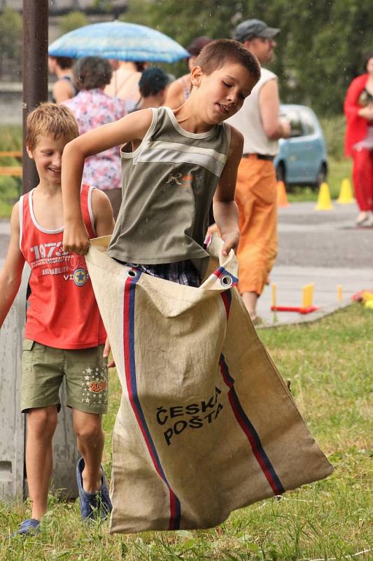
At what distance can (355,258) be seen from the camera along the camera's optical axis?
25.5 metres

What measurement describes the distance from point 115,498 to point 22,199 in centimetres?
163

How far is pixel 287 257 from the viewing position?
2585 cm

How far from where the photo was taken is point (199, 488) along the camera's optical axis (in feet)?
22.0

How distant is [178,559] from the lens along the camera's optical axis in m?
7.00

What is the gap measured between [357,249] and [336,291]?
6989 millimetres

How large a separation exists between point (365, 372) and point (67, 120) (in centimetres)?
511

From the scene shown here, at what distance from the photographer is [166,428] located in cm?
646

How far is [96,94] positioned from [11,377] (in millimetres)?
6422

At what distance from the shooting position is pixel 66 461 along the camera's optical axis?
8693 mm

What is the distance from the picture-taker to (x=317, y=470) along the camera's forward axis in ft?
22.7

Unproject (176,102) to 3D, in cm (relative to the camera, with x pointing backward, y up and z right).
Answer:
(-1528, 130, -8)

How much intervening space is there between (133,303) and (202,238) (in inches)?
33.1

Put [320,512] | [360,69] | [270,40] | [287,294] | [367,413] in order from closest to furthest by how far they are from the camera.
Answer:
[320,512] → [367,413] → [270,40] → [287,294] → [360,69]

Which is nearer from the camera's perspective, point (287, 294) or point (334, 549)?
point (334, 549)

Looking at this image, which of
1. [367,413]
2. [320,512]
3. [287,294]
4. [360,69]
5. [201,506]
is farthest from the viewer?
[360,69]

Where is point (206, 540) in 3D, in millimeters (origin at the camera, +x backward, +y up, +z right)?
(-7641, -948, 72)

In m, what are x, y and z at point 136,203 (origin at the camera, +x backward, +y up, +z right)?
(-7.10, 0.26, -0.17)

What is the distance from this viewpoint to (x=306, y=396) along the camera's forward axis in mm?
11526

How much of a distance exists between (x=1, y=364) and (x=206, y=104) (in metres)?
2.06

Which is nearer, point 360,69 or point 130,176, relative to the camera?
point 130,176

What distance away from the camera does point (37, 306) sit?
785 cm
